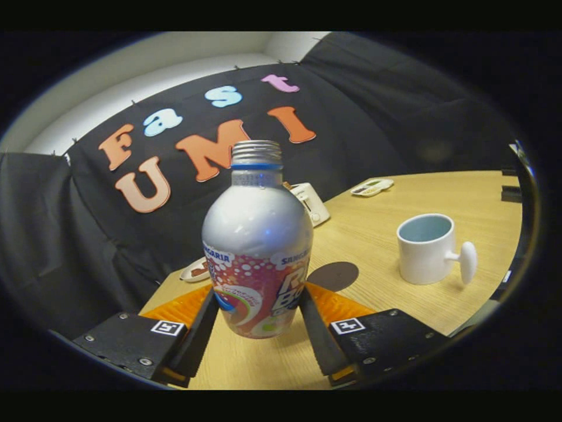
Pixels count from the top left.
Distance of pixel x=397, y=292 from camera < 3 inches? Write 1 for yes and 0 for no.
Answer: 0
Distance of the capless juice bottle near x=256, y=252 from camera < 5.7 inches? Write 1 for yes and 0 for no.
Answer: 1
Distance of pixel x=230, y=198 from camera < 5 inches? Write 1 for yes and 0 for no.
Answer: 1
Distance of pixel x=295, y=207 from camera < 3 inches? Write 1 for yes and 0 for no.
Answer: 0
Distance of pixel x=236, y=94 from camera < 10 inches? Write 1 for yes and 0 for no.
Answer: 0
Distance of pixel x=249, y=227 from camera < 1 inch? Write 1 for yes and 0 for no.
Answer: 0
